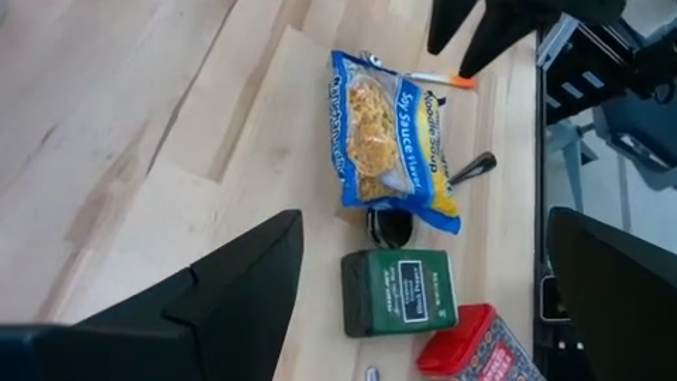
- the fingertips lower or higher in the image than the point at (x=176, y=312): Higher.
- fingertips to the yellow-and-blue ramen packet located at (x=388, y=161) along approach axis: 218 millimeters.
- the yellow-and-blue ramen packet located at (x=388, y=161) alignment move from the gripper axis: Left 8 millimeters, down 70 millimeters.
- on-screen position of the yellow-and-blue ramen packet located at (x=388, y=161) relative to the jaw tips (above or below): Above.
